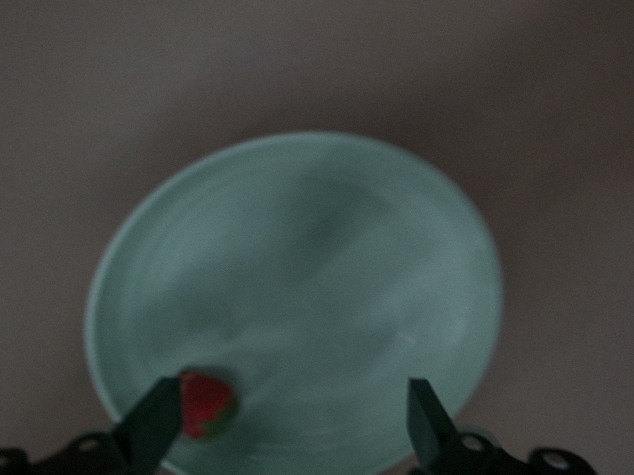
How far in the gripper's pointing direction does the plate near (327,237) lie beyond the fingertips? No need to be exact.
3 cm
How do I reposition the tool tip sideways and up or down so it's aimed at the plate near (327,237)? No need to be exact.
1 cm right, 6 cm up
